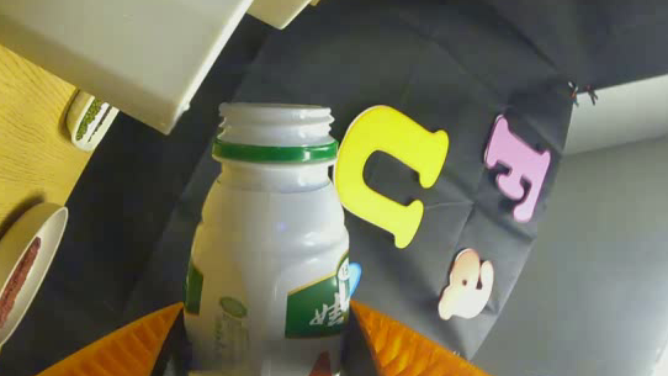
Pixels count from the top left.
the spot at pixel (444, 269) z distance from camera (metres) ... 1.120
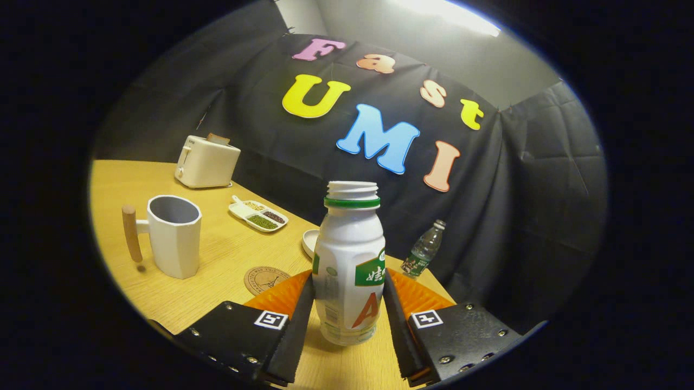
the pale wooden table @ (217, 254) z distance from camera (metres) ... 0.256
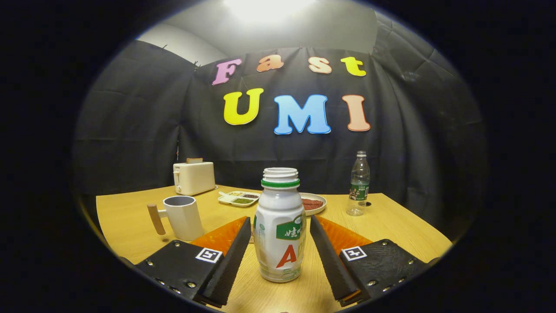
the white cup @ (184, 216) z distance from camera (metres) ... 0.234
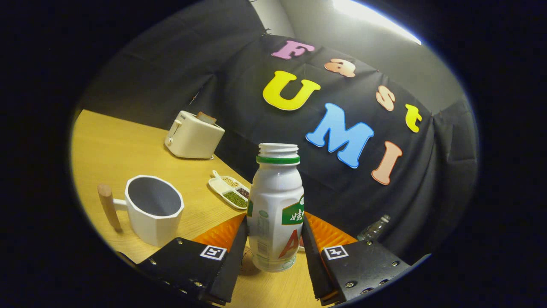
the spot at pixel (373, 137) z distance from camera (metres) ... 0.685
